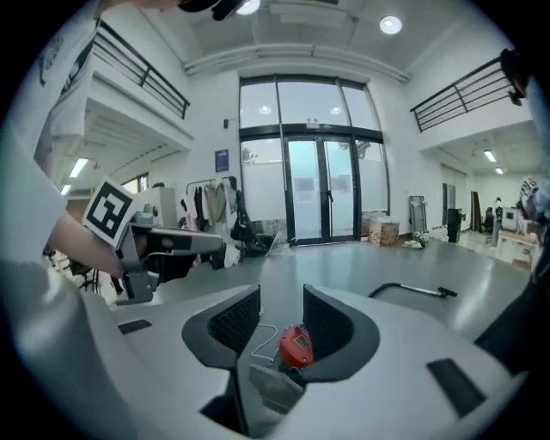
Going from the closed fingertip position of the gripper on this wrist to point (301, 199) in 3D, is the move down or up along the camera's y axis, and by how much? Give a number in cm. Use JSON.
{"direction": "up", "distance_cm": 51.3}

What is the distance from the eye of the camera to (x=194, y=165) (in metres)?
2.378

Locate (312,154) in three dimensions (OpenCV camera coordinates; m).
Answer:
(0.743, -1.441, 2.569)

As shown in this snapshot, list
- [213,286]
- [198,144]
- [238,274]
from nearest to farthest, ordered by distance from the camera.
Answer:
[213,286] < [238,274] < [198,144]

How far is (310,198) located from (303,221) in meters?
0.507

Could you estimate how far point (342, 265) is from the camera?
5.915 feet

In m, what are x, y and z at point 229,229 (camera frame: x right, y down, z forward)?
(-0.834, 0.133, 2.151)

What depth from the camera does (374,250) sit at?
2.135 m

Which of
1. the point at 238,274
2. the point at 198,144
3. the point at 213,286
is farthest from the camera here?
the point at 198,144

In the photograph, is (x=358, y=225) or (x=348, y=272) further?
(x=358, y=225)

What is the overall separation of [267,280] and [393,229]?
277.1cm

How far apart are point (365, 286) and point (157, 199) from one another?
369.8 cm

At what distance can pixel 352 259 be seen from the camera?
1948 mm

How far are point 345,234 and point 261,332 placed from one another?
2690mm

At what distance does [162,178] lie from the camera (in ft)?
7.908

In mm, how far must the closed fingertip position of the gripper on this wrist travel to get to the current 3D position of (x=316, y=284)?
1566

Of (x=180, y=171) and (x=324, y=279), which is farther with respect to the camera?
(x=180, y=171)

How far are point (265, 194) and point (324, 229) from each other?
150.3 centimetres

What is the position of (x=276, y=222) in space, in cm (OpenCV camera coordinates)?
(-3.1, 1.9, 280.9)

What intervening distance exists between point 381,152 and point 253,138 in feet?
10.186

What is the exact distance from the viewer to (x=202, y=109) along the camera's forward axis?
7.176ft

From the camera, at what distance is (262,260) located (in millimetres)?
2235

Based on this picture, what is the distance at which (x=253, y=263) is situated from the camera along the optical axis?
2156 millimetres

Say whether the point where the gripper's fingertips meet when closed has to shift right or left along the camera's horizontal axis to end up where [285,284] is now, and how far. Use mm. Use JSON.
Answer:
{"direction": "right", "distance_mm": 104}

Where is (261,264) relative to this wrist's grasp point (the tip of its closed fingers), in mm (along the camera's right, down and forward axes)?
(-259, 660, 1985)

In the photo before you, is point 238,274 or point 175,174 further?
point 175,174

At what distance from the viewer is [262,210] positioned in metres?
2.773
